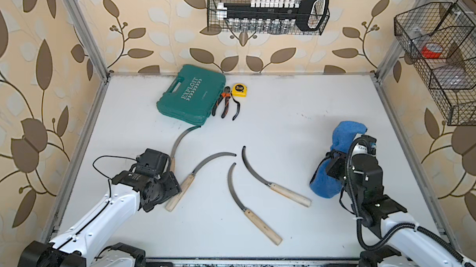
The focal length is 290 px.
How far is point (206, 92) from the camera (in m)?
1.101
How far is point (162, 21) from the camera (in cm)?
106.9
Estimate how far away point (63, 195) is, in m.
0.953
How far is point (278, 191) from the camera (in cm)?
90.0
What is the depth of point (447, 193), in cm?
90.0
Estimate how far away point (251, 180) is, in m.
0.934
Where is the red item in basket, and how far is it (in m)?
(432, 50), 0.822 m
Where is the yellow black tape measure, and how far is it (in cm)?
(239, 90), 115.3 cm
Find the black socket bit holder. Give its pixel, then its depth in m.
(310, 11), 0.855 m
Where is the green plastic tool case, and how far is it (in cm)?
(191, 95), 109.1 cm
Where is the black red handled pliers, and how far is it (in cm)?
(227, 95), 114.5 cm
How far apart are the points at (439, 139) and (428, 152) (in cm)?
7.0
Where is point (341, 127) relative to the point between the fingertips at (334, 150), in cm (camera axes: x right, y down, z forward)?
1.3, -7.3, -1.8
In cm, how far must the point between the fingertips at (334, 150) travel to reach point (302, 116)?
24.3
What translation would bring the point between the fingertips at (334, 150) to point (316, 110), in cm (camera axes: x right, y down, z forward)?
2.3, -11.6, 24.0
